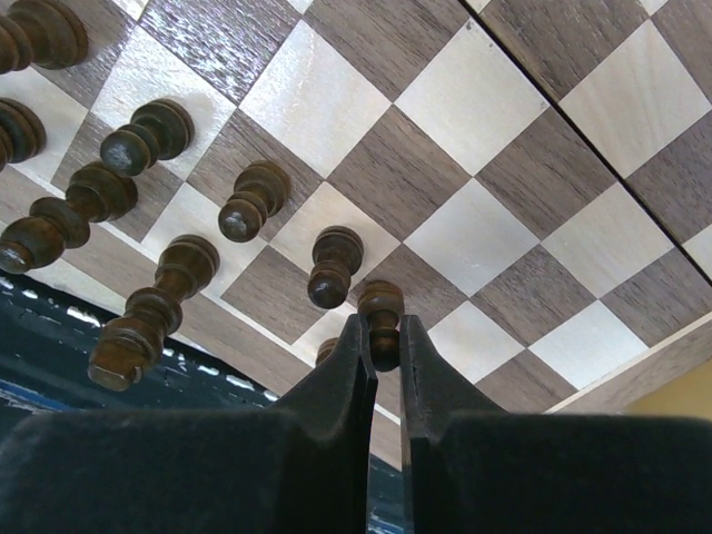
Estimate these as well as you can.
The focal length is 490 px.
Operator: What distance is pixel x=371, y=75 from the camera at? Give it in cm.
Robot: 13
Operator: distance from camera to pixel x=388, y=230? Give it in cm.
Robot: 15
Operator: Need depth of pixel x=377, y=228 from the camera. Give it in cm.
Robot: 15
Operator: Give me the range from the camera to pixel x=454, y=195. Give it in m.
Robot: 0.14
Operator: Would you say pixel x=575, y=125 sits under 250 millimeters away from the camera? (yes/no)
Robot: Yes
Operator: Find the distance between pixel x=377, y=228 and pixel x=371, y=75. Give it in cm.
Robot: 4
